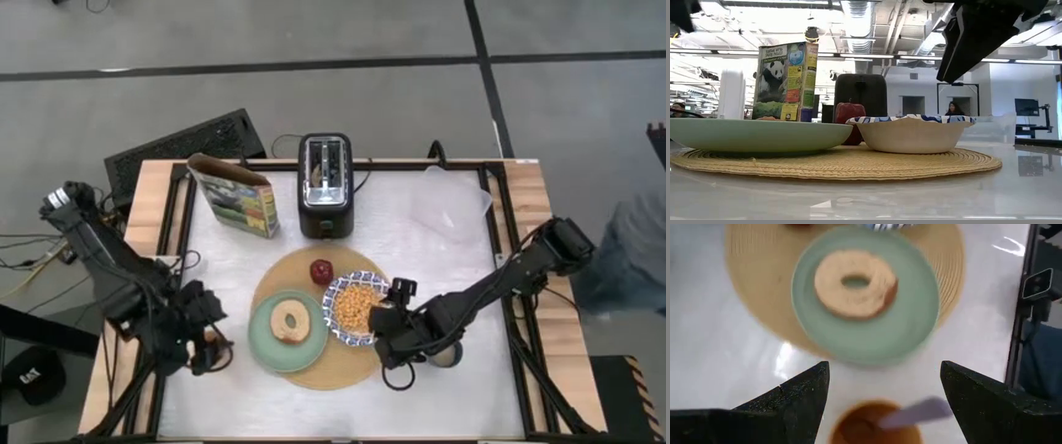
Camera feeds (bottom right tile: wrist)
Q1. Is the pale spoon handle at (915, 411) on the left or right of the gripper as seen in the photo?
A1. Right.

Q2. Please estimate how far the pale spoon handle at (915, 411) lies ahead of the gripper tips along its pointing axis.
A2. 2 cm.

